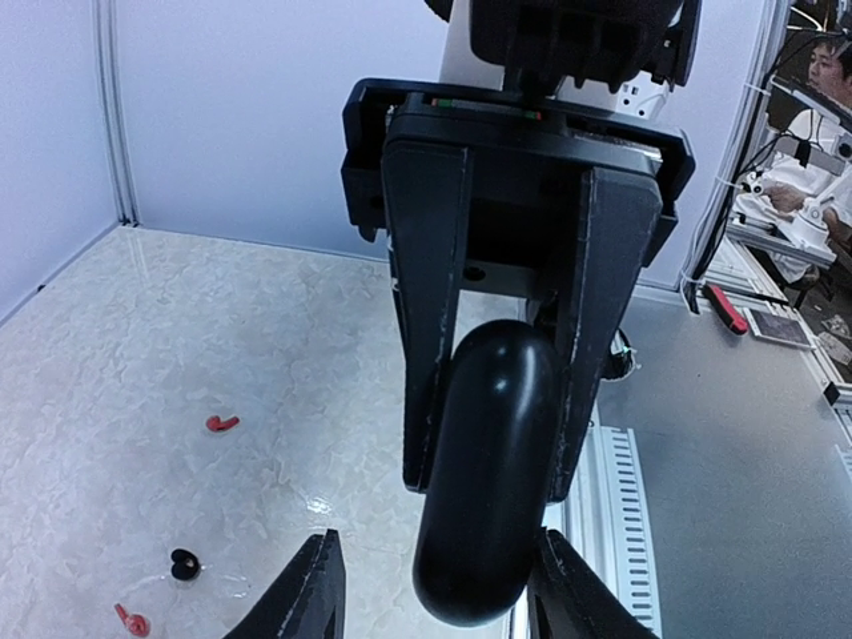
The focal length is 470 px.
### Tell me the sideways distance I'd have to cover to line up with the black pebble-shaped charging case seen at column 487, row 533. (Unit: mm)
Right 9 millimetres.

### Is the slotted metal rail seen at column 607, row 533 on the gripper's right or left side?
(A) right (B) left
(A)

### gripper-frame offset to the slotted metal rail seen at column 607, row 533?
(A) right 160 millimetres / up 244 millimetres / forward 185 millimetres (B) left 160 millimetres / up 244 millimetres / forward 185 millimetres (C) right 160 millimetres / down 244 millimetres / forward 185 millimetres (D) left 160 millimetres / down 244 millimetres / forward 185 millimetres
(C)

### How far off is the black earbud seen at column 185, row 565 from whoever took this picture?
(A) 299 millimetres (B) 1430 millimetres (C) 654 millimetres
(A)

